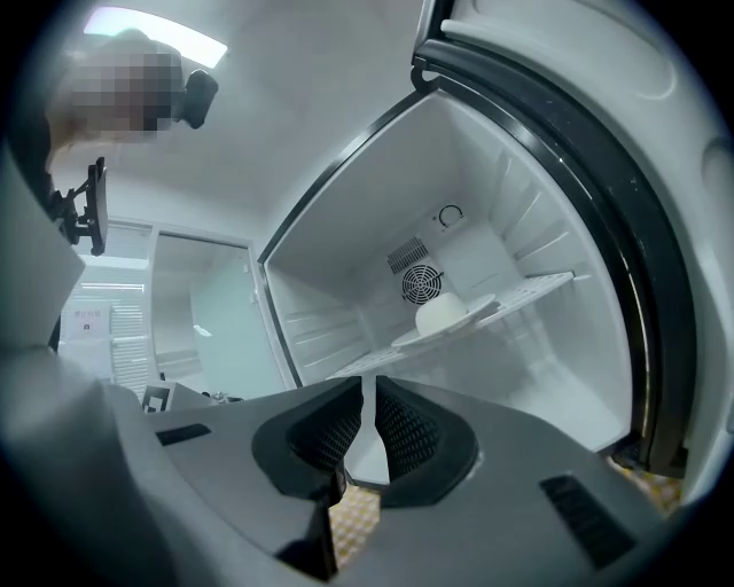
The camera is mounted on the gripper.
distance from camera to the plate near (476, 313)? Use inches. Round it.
It's roughly 6in from the lens.

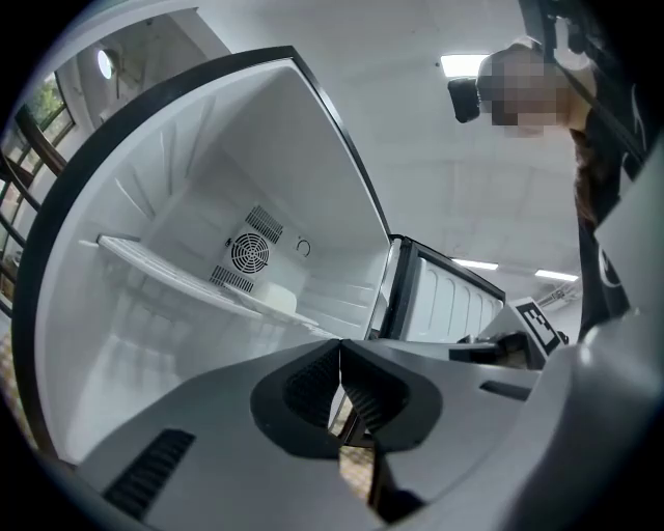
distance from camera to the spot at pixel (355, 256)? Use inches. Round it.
It's roughly 15in from the lens.

